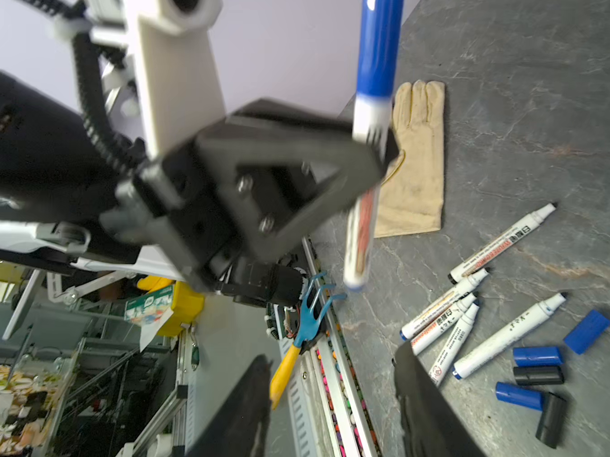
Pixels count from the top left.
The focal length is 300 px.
(1) Rebuilding this photo as paper cutout layers, should the cream glove be placed behind the black cap near <548, 433>?
Solution: yes
(2) After turning this image 90 degrees to the left, is the black cap near <548, 433> in the top or bottom half?
Solution: top
(3) Using column numbers that increase to the right, is the column of the cream glove the bigger number compared with the black cap near <548, 433>?
Solution: no
(4) In image coordinates where y increases downward, which object has the bigger y value: the black cap near <548, 433> or the cream glove?
Solution: the black cap
(5) With y measured upward from the image's bottom edge, is the y of the cream glove less than the y of the black cap near <548, 433>?
Solution: no
